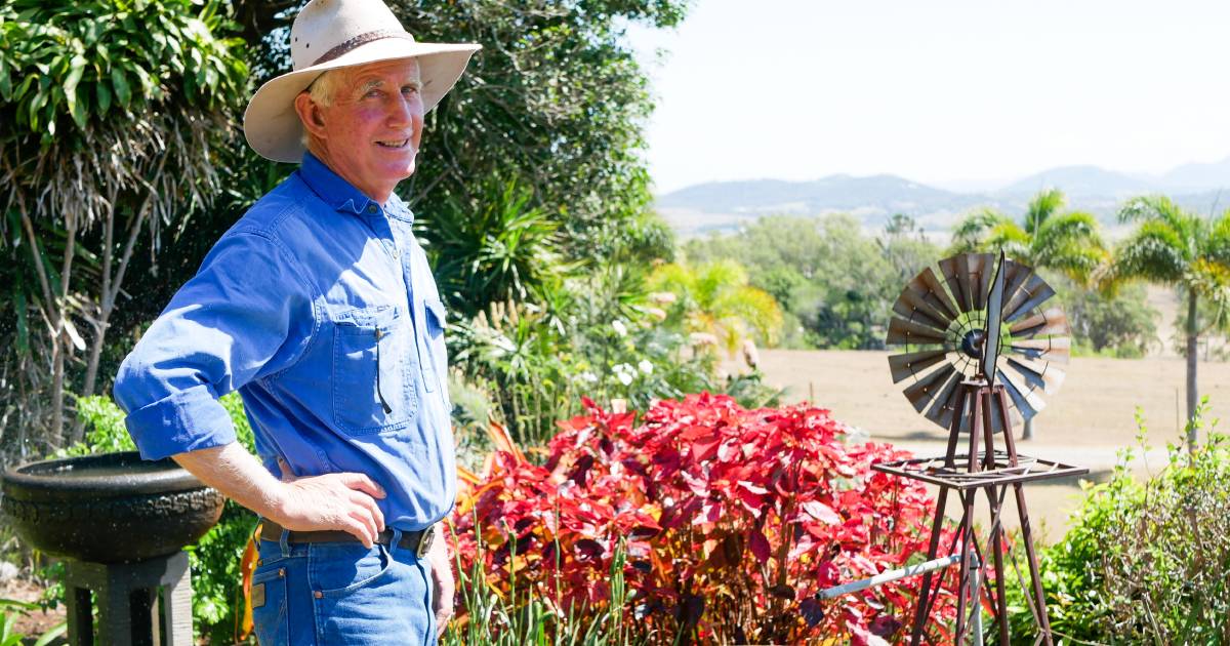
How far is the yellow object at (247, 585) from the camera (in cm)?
351.0
